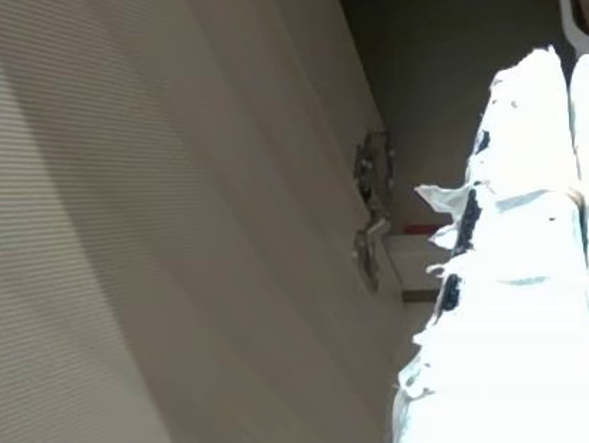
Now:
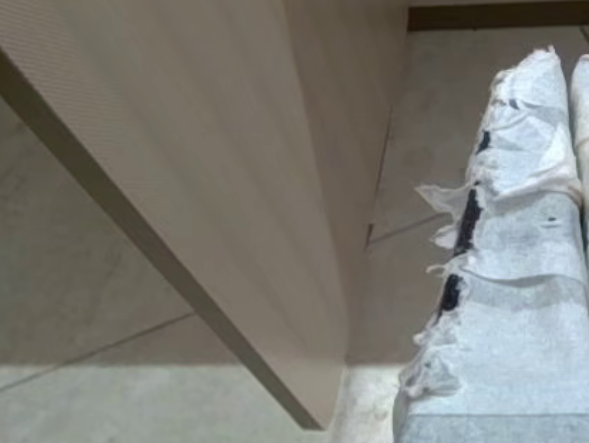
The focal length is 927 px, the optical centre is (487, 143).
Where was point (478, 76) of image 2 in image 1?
hidden
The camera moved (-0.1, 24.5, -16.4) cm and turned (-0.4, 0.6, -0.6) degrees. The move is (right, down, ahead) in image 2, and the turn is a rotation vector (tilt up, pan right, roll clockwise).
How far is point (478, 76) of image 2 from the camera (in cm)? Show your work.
Match in image 1: hidden, so can't triangulate
Depth: about 92.1 cm
